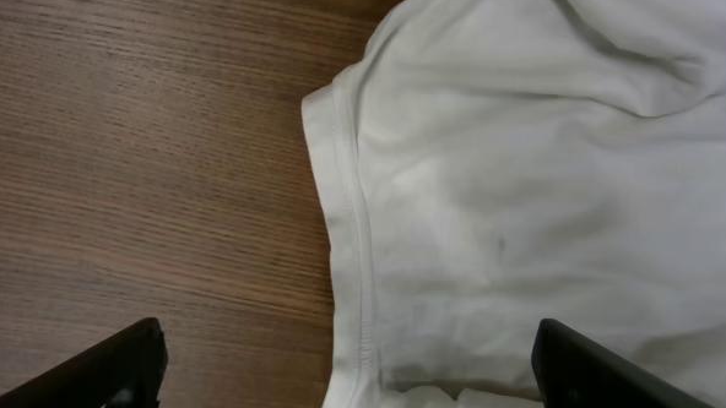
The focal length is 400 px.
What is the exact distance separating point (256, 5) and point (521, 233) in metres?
0.16

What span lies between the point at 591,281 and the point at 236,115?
0.20 meters

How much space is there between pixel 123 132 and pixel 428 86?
0.14 meters

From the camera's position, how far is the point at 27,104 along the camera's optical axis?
163 millimetres

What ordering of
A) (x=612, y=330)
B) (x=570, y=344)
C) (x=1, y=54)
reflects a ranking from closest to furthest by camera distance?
(x=570, y=344)
(x=1, y=54)
(x=612, y=330)

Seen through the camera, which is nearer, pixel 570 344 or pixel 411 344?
pixel 570 344

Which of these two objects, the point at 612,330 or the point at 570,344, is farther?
the point at 612,330

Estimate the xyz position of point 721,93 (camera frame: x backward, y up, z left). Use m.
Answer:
(-0.196, 0.054, -0.174)

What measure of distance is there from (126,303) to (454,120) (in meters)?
0.18

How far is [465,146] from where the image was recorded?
7.39 inches

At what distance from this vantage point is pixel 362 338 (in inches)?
8.00

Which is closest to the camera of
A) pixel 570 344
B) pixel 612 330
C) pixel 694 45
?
pixel 570 344

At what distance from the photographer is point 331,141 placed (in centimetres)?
18.1

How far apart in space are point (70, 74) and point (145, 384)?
5.66 inches

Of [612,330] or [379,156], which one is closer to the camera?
[379,156]

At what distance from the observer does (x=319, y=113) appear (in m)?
0.18

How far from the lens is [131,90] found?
0.17 m

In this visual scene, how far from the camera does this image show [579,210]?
20.1cm

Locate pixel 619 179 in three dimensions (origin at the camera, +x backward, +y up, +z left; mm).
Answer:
(-200, 12, -128)

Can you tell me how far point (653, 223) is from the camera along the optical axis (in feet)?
0.68

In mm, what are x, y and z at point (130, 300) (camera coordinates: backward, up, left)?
(-187, -46, 111)

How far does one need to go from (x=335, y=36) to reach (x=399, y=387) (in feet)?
0.59

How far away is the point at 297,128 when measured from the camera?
17.8 centimetres
